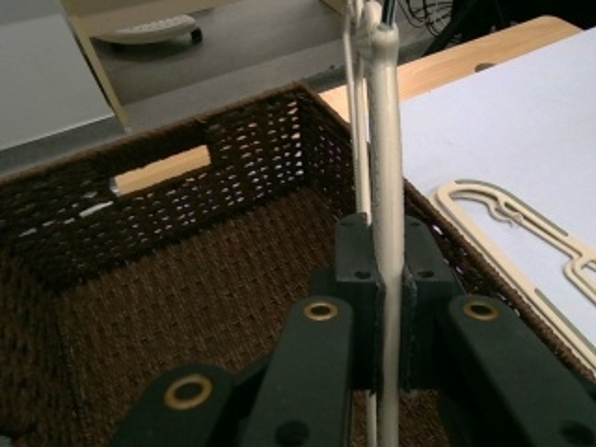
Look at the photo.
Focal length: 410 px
- Checking: how far is the spot at (587, 302) from my camera right now?
- About 33.0 cm
- From the camera, how far is the spot at (15, 246)?
- About 31.7 cm
- Could you check which is nearer to the camera, the spot at (192, 315) or the spot at (235, 79)?
- The spot at (192, 315)
- For my depth test, please say which of the spot at (92, 419) and the spot at (97, 123) is the farther object.
- The spot at (97, 123)
- Checking: how far is the spot at (347, 185) from my camera right now?
- About 34.6 cm
